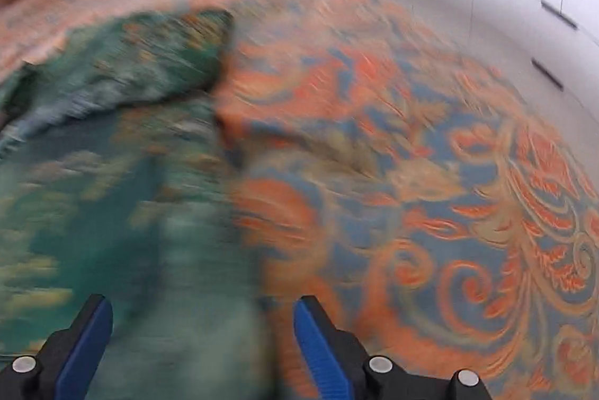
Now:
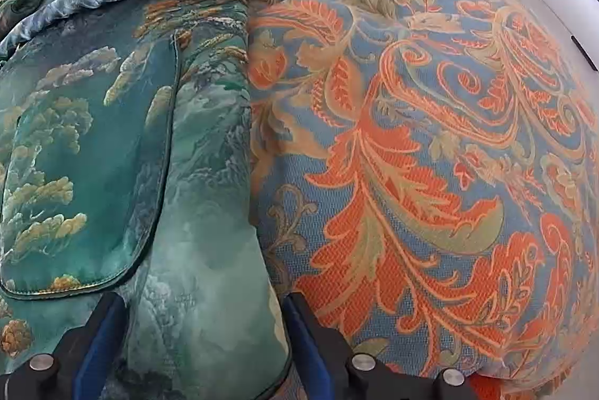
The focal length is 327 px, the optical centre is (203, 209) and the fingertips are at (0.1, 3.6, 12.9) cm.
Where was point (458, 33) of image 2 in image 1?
[459, 196]
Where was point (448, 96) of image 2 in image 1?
[451, 328]
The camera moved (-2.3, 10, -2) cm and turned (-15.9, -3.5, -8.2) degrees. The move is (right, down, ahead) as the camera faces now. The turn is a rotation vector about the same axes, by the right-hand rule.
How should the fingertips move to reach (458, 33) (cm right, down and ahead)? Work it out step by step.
Match in image 1: (459, 196)
Lens distortion: too large to triangulate
Depth ≈ 15.2 cm
Right of the camera ≈ 18.0 cm
Down from the camera ≈ -12.4 cm
Offset = (right, down, depth) - fingertips = (18.0, -12.4, 15.2) - (0.1, 3.6, 12.9) = (17.9, -16.0, 2.3) cm
Between the fingers? no
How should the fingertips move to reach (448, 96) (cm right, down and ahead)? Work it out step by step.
Match in image 1: (451, 328)
Lens distortion: too large to triangulate
Depth ≈ 13.7 cm
Right of the camera ≈ 13.8 cm
Down from the camera ≈ -6.3 cm
Offset = (right, down, depth) - fingertips = (13.8, -6.3, 13.7) - (0.1, 3.6, 12.9) = (13.7, -9.9, 0.8) cm
Between the fingers? no
